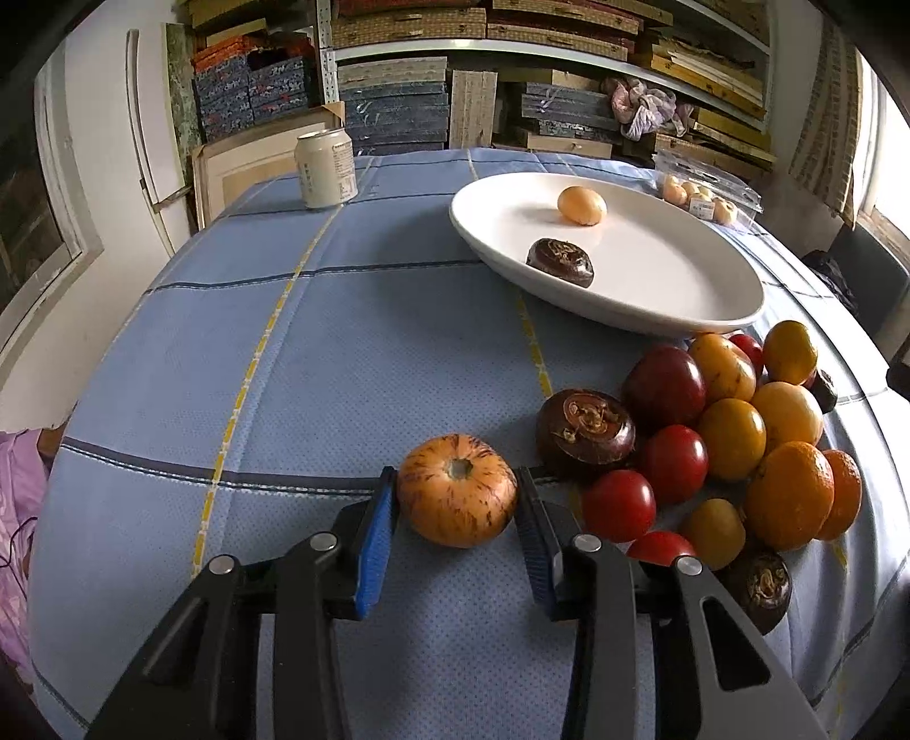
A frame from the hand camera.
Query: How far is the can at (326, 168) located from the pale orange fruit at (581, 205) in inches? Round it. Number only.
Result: 10
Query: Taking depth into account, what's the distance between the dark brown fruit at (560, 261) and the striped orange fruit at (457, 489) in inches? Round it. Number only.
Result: 6
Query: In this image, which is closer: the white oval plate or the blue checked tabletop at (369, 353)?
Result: blue checked tabletop
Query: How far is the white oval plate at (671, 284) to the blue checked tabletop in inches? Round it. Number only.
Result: 9
